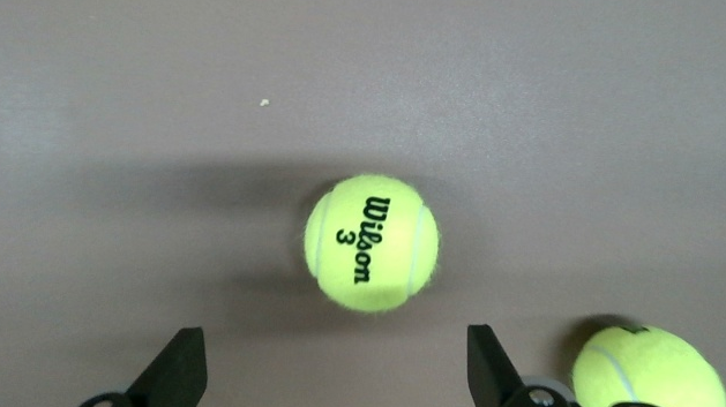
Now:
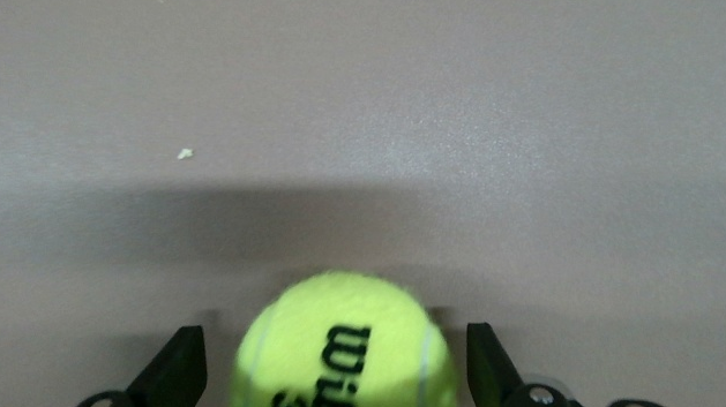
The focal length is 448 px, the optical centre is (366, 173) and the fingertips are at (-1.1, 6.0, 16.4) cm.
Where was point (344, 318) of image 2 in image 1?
[375, 193]
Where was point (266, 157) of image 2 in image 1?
[318, 104]
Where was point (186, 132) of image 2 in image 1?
[264, 88]
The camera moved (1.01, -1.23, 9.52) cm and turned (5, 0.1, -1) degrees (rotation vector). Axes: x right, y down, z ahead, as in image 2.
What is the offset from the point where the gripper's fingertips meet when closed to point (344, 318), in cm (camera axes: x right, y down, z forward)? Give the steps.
In image 1: (375, 193)
Lens distortion: small
Without the rotation = (375, 193) rotated by (-5, -0.1, 1) degrees = (374, 233)
Shift in y = 233 − 318 = -85 px
Pixels from centre = 233 − 173 = 60 px
Depth = (focal length × move down − pixels from centre × move ahead) / shift = (448 × (-1.23) − 60 × 9.52) / (-85) = (-551.04 − 571.2) / (-85) = -1122.24 / (-85) = 13.2 cm
Right of the camera = (x − centre x) × depth / focal length = (344 − 366) × 13.2 / 448 = -0.6 cm
Down from the camera = (y − centre y) × depth / focal length = (318 − 173) × 13.2 / 448 = 4.3 cm
Offset = (right, down, depth) − fingertips = (-0.6, 4.3, 13.2) − (-1.1, 6.0, 16.4) = (0.5, -1.7, -3.2) cm
Between the fingers? no
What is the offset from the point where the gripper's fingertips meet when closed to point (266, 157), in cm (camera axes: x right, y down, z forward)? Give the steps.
In image 1: (318, 104)
Lens distortion: small
Without the rotation = (318, 104) rotated by (-5, -0.1, 1) degrees = (319, 143)
Shift in x = 319 − 266 = 53 px
Pixels from centre = 319 − 366 = -47 px
Depth = (focal length × move right − pixels from centre × move ahead) / shift = (448 × 1.01 − (-47) × 9.52) / 53 = (452.48 − (-447.44)) / 53 = 899.92 / 53 = 17.0 cm
Right of the camera = (x − centre x) × depth / focal length = (266 − 366) × 17.0 / 448 = -3.8 cm
Down from the camera = (y − centre y) × depth / focal length = (157 − 173) × 17.0 / 448 = -0.6 cm
Offset = (right, down, depth) − fingertips = (-3.8, -0.6, 17.0) − (-1.1, 6.0, 16.4) = (-2.7, -6.6, 0.6) cm
Between the fingers? no
